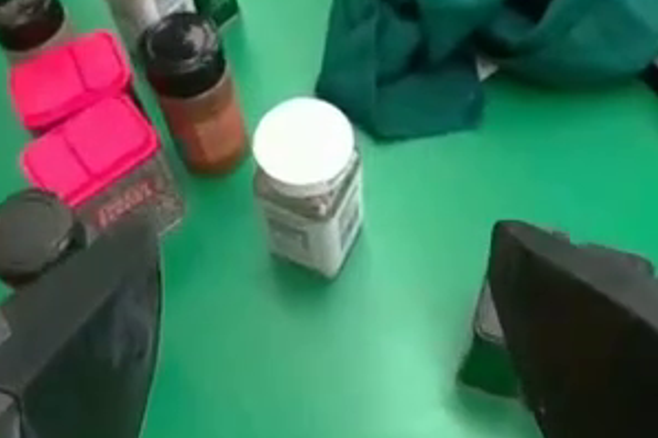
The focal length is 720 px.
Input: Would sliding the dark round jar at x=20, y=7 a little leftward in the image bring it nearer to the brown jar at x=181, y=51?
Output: no
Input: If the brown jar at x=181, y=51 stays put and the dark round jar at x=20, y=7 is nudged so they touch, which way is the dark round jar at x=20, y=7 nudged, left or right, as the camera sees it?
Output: right
